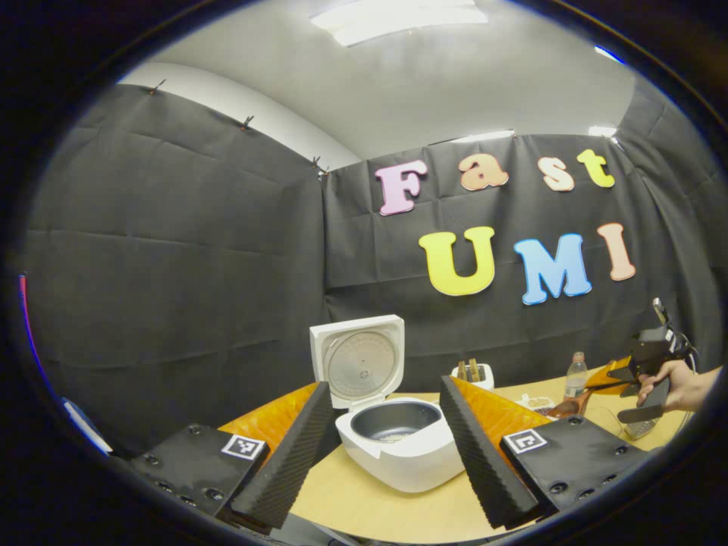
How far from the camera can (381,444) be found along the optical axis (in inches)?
14.46

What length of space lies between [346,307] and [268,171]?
89.5 centimetres

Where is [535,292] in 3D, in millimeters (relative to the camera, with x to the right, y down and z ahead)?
(726, 93, 839)

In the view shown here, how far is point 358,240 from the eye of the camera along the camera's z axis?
126.6 centimetres

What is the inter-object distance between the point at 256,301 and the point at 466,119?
288.2 centimetres

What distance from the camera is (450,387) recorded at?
0.393 feet

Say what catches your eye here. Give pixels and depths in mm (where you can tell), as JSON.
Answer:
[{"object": "spoon", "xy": [573, 404]}, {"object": "white plastic rice cooker", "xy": [396, 447], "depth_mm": 306}]

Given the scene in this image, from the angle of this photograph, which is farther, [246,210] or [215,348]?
[246,210]

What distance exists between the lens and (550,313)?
786mm

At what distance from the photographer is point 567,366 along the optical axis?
0.698 m

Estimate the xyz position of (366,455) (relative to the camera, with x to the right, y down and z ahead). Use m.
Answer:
(-0.004, 0.402, 0.344)

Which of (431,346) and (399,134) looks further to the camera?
(399,134)

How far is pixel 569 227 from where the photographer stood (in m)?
0.783

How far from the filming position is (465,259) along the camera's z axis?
0.993m

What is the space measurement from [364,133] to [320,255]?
7.437 feet

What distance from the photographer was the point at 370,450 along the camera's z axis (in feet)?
1.144

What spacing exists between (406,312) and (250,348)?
0.683 metres
